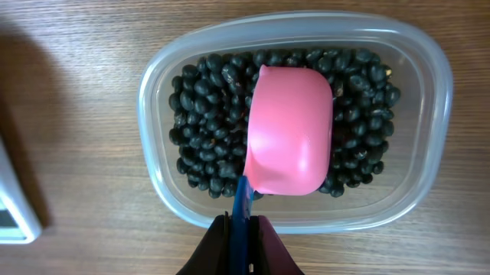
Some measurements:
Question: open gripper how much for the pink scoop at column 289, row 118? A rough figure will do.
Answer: It measures about 4 centimetres.

